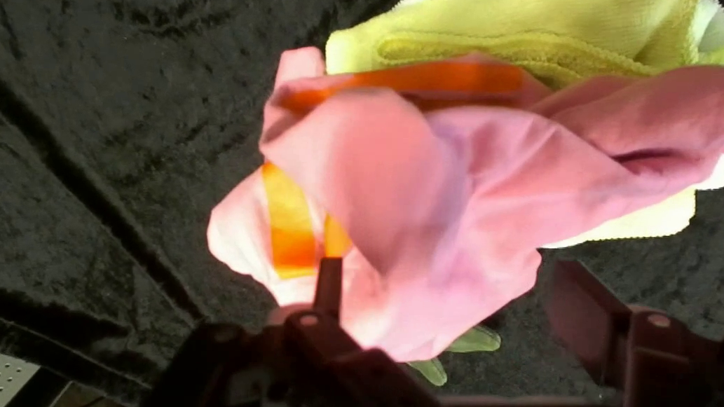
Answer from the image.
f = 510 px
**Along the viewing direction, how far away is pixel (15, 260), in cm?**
roughly 44.5 centimetres

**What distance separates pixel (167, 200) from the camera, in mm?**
roughly 382 millimetres

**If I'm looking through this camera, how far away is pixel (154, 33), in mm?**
roughly 318 millimetres

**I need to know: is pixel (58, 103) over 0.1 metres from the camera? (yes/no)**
yes

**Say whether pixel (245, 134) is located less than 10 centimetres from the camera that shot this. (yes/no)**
no

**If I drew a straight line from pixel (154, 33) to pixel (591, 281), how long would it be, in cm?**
roughly 28.9 centimetres

